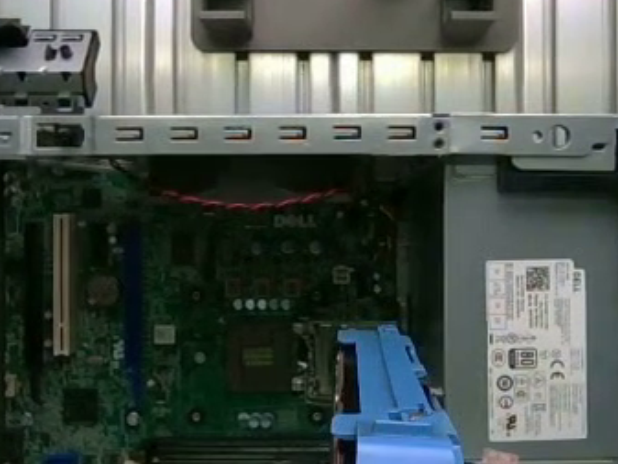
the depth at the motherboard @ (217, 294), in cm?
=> 45.3 centimeters.
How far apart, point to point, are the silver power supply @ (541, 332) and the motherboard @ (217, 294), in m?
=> 0.214 meters.
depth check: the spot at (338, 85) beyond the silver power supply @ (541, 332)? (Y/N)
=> Y.
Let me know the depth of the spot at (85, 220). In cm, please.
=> 45.2 centimeters.
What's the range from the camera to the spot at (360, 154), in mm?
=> 295 millimeters.
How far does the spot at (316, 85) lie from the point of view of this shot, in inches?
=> 18.3 inches.
